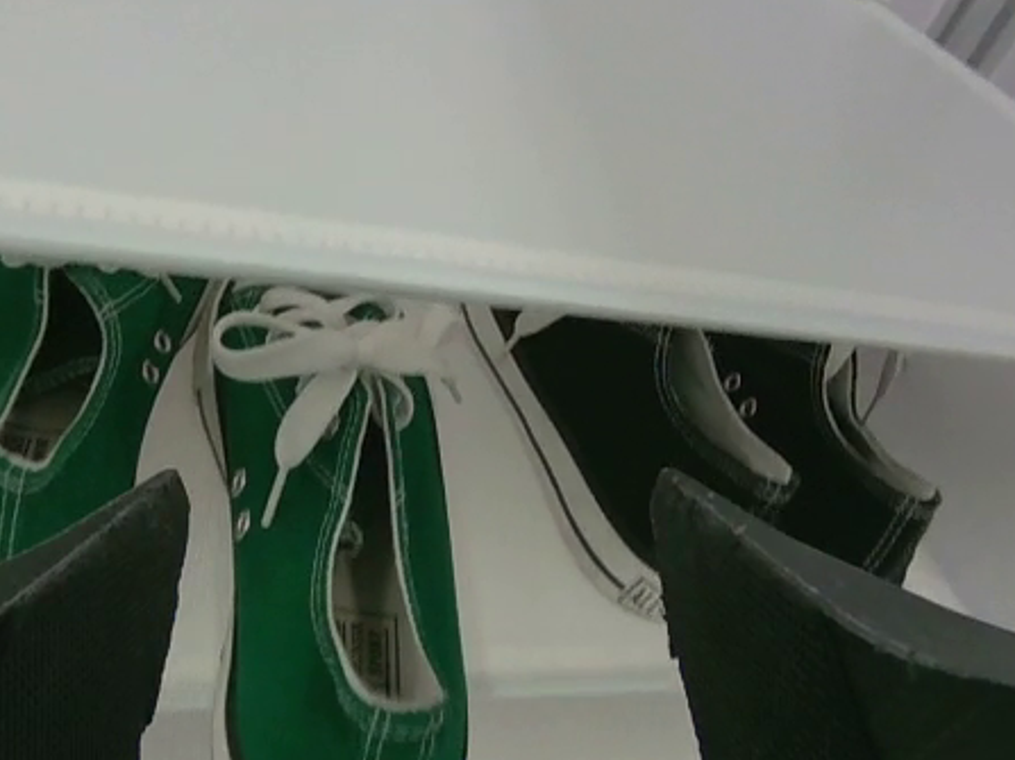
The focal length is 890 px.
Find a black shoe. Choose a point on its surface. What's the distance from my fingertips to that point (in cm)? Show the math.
Where the fingertips would meet: at (415, 494), depth ≈ 14.9 cm
Black shoe: at (616, 400), depth ≈ 34.5 cm
Forward = object depth - fingertip depth = 34.5 - 14.9 = 19.6 cm
Right of the fingertips ≈ 7.5 cm
Down from the fingertips ≈ -0.9 cm
Straight-line distance = √(forward² + right² + down²) = √(19.6² + 7.5² + (-0.9)²) = 21.0 cm
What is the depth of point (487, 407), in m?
0.382
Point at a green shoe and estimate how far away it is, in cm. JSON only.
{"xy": [344, 679], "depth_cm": 20.9}
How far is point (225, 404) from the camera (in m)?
0.292
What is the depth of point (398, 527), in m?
0.248
